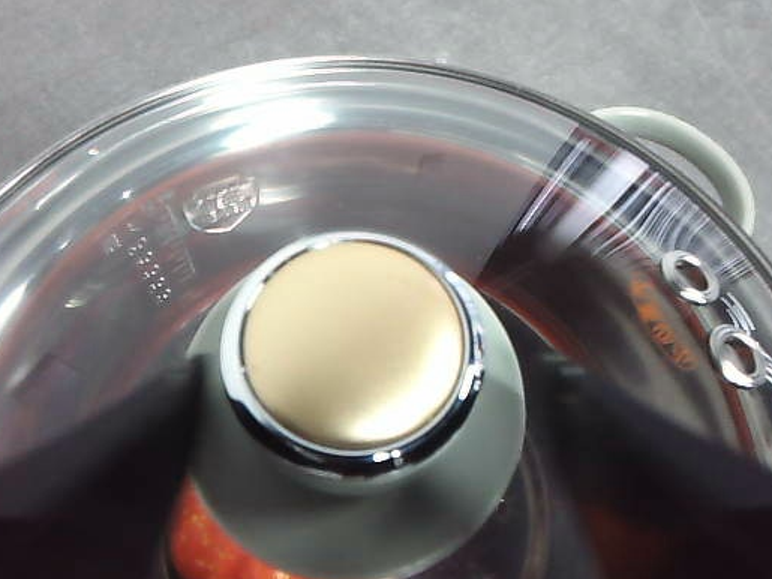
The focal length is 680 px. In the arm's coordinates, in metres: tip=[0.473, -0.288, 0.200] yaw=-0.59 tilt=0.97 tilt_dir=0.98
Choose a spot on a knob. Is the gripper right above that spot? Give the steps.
Knob: pixel (351, 345)
Spot straight below the gripper: (373, 373)
Gap right in the picture ≈ -0.004 m
Gap up in the picture ≈ 0.000 m
Picture right, in the arm's axes = (cos(yaw), sin(yaw)) = (cos(-0.59), sin(-0.59)) = (0.831, -0.556)
Picture up, in the arm's axes = (-sin(yaw), cos(yaw)) = (0.556, 0.831)
Move = gap right × picture right + gap up × picture up = -0.004 × (0.831, -0.556) + 0.000 × (0.556, 0.831) = (-0.003, 0.002) m
New position = tip + move = (0.473, -0.288) + (-0.003, 0.002) = (0.470, -0.286) m
Distance to move = √((-0.003)² + 0.002²) = 0.004 m
Lined up (within 0.02 m)? 0.004 < 0.02, so yes
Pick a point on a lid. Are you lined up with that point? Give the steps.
Lid: pixel (335, 162)
Spot straight below the gripper: (373, 373)
Gap right in the picture ≈ -0.012 m
Gap up in the picture ≈ 0.094 m
Picture right, in the arm's axes = (cos(yaw), sin(yaw)) = (cos(-0.59), sin(-0.59)) = (0.831, -0.556)
Picture up, in the arm's axes = (-sin(yaw), cos(yaw)) = (0.556, 0.831)
Move = gap right × picture right + gap up × picture up = -0.012 × (0.831, -0.556) + 0.094 × (0.556, 0.831) = (0.042, 0.085) m
New position = tip + move = (0.473, -0.288) + (0.042, 0.085) = (0.515, -0.203) m
Distance to move = √(0.042² + 0.085²) = 0.095 m
Lined up (within 0.02 m)? 0.095 ≥ 0.02, so no
